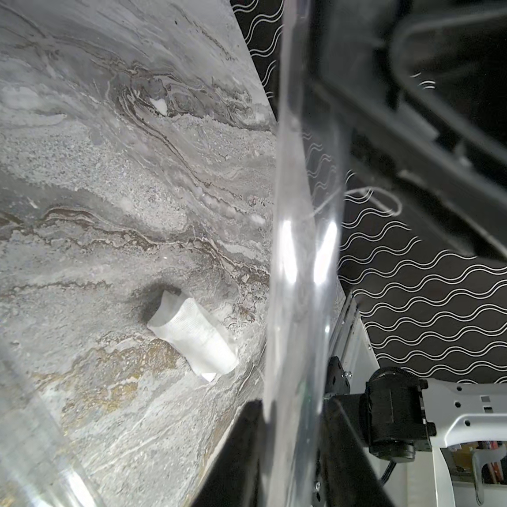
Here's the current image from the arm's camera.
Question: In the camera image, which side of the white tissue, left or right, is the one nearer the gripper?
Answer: Right.

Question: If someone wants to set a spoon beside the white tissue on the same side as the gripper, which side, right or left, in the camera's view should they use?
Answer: Right.

